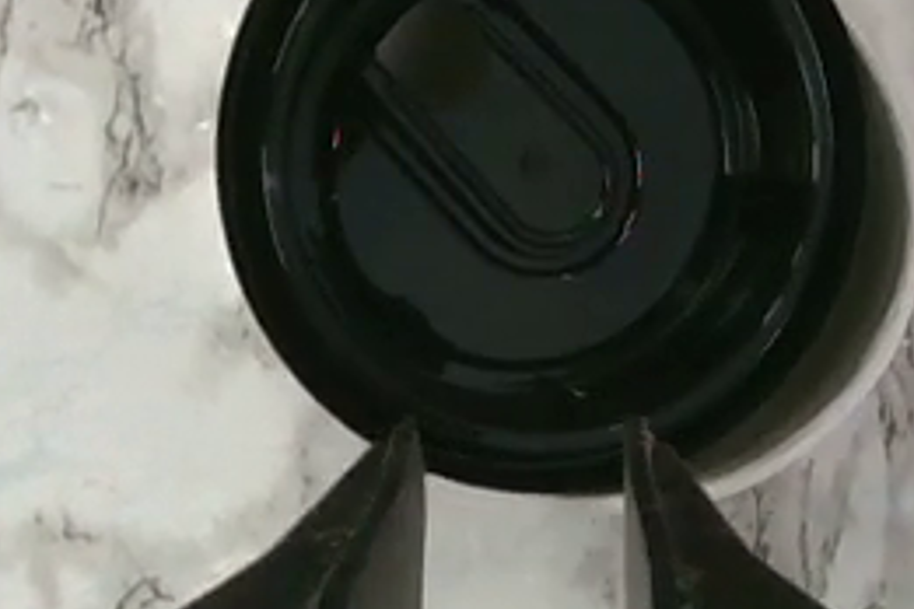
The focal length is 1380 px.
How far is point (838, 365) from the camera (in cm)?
19.9
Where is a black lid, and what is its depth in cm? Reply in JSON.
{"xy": [541, 117], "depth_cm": 19.8}
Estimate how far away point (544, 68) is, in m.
0.198
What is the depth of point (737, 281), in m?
0.199
